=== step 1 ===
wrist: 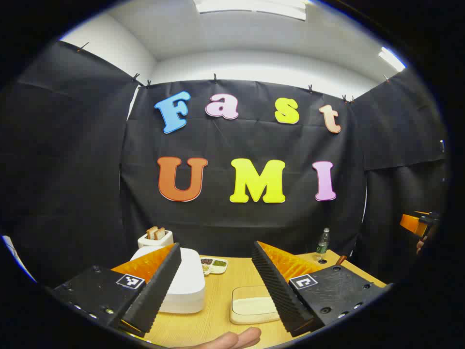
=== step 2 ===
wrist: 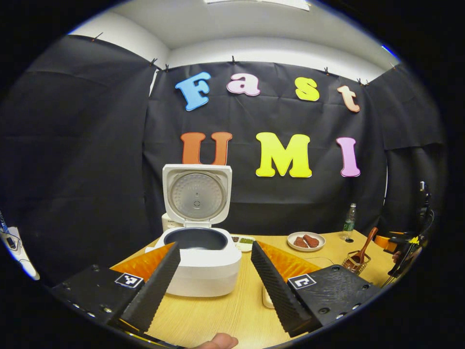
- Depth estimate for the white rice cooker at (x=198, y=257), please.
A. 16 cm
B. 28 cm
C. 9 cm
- B.
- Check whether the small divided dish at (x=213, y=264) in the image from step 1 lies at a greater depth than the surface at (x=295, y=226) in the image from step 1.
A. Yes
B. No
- B.
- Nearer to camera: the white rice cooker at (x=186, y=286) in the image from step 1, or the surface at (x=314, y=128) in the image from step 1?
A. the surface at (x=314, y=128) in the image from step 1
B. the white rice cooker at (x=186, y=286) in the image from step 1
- B.
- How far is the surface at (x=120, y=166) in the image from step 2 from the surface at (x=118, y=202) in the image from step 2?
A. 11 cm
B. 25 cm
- B.
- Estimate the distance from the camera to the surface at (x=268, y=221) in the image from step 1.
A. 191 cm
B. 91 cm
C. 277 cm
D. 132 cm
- B.
